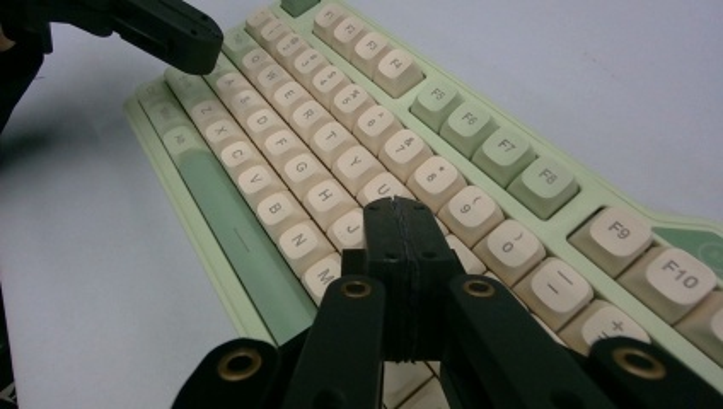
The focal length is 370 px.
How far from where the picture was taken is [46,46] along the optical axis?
0.169 m

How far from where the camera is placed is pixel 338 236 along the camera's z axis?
0.463 ft

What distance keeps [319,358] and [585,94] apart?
8.12 inches

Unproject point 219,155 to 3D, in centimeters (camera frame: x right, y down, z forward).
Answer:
(-6.7, -2.3, 17.6)

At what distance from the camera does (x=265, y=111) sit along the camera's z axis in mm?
182

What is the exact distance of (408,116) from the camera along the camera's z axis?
0.550 feet

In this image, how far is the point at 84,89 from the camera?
26.5 centimetres

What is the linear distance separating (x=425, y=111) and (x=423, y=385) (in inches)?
4.22

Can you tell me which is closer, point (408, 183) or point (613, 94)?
point (408, 183)

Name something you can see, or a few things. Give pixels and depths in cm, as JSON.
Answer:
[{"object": "keyboard", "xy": [324, 135], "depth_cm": 16.7}]

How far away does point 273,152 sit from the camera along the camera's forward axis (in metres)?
0.168

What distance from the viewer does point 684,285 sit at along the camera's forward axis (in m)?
0.107

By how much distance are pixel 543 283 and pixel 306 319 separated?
0.079 metres

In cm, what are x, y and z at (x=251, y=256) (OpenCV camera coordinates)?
(-4.3, 2.0, 14.5)

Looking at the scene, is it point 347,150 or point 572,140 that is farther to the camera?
point 572,140

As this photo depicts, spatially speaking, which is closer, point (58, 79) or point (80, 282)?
point (80, 282)

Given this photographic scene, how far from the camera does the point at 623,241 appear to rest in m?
0.117

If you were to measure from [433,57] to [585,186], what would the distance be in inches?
5.12
